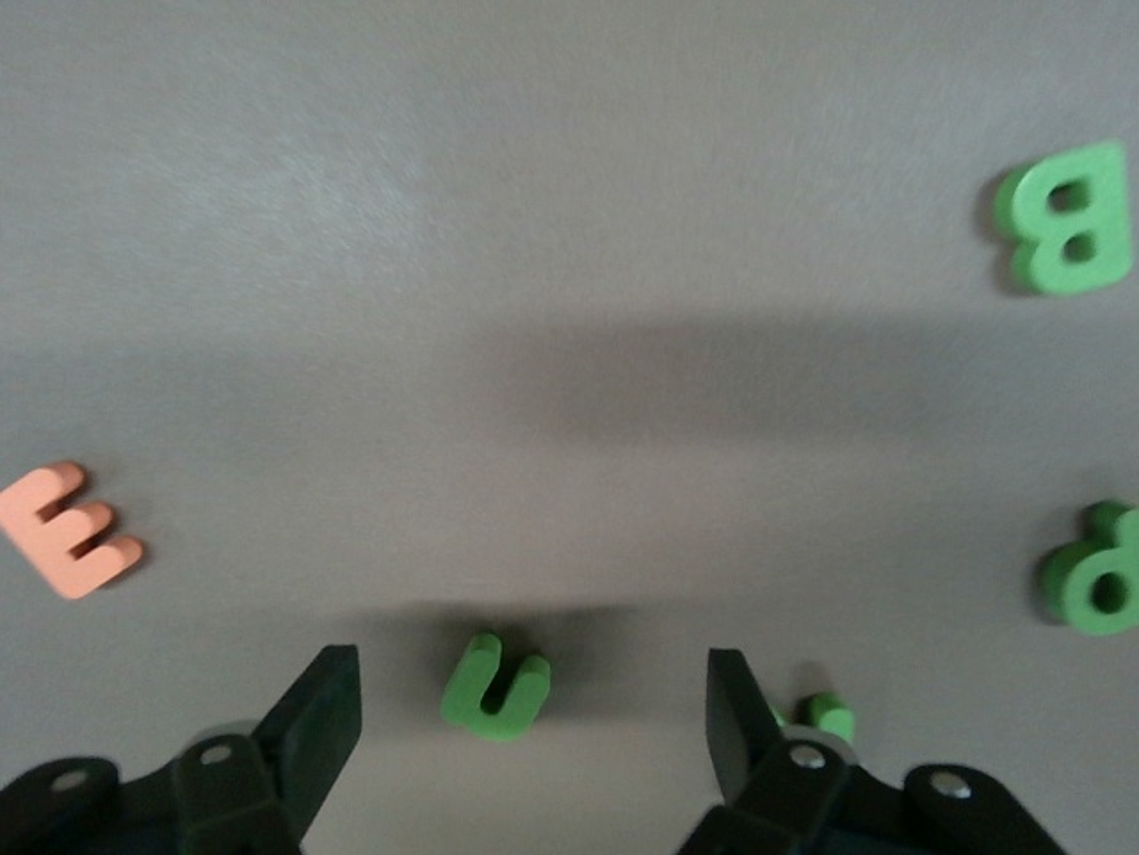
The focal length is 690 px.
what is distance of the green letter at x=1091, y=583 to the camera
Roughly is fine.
181 millimeters
